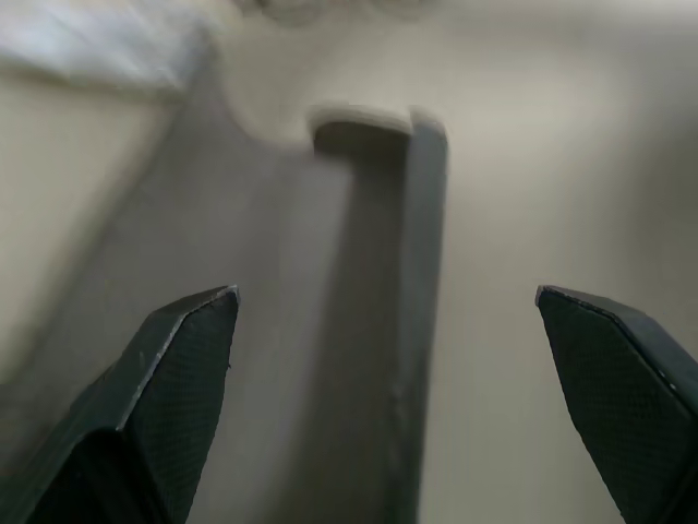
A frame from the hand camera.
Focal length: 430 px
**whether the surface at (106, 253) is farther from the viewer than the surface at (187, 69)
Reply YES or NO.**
NO.

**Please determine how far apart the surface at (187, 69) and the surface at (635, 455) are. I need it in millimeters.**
I get 235 millimetres.

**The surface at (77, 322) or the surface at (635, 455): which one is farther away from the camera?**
The surface at (77, 322), it's more distant.

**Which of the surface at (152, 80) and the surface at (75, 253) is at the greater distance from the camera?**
Farther: the surface at (152, 80)

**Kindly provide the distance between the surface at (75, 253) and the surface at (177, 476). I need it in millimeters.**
About 134 millimetres, straight-line.

